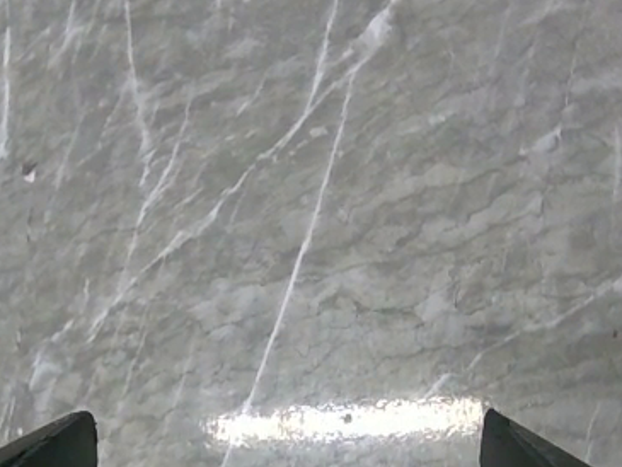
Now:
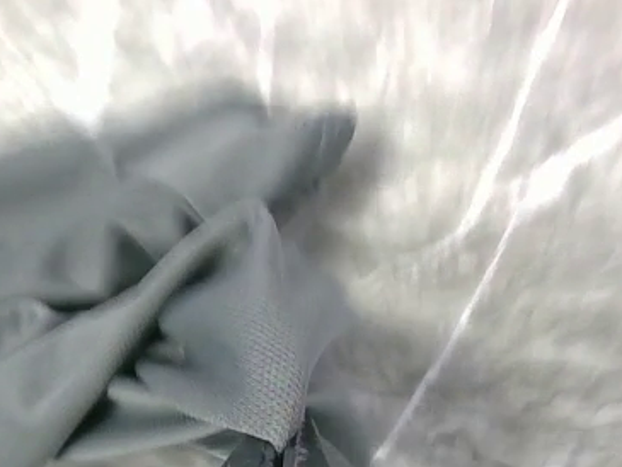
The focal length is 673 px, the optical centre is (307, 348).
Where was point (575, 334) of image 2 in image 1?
[429, 157]
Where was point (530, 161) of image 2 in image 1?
[356, 22]
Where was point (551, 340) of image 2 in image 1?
[408, 171]
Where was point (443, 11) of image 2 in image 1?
out of view
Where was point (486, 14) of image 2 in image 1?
out of view
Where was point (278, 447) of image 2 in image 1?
on the gripper
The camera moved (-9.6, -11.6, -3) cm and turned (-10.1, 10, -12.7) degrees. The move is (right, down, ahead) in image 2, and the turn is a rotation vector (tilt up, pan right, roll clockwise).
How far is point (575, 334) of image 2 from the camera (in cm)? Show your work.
Match in image 1: (429, 157)
Lens distortion: small
Without the rotation = (429, 157) rotated by (10.1, -10, 12.7) degrees = (369, 48)
Disparity in y = 48 - 334 = -286 px
Pixels from centre = 48 - 348 = -300 px
Depth = (focal length * move down - pixels from centre * move ahead) / disparity = (673 * (-11.6) - (-300) * (-3)) / (-286) = (-7806.8 - 900) / (-286) = -8706.8 / (-286) = 30.4 cm
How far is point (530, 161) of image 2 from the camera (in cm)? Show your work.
Match in image 1: (356, 22)
Lens distortion: small
Without the rotation = (356, 22) rotated by (10.1, -10, 12.7) degrees = (330, -128)
Disparity in y = -128 - 161 = -289 px
Pixels from centre = -128 - 348 = -476 px
Depth = (focal length * move down - pixels from centre * move ahead) / disparity = (673 * (-11.6) - (-476) * (-3)) / (-289) = (-7806.8 - 1428) / (-289) = -9234.8 / (-289) = 32.0 cm
